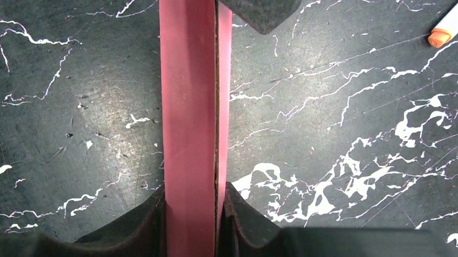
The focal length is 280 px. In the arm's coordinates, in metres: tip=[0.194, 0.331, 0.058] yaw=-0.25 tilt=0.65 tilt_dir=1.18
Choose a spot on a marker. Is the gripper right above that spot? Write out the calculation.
Marker: at (446, 30)
Going straight down, the gripper lands at: (196, 187)
Error right in the image ~ 0.166 m
Error up in the image ~ 0.089 m
Image right, in the arm's axes = (cos(yaw), sin(yaw)) = (cos(-0.25), sin(-0.25)) = (0.969, -0.247)
Image up, in the arm's axes = (-sin(yaw), cos(yaw)) = (0.247, 0.969)
Move = error right * image right + error up * image up = 0.166 * (0.969, -0.247) + 0.089 * (0.247, 0.969) = (0.183, 0.045) m
New position = tip + move = (0.194, 0.331) + (0.183, 0.045) = (0.377, 0.376) m
Length of the move = sqrt(0.183**2 + 0.045**2) = 0.188 m
Lined up (within 0.02 m)? 0.188 >= 0.02, so no
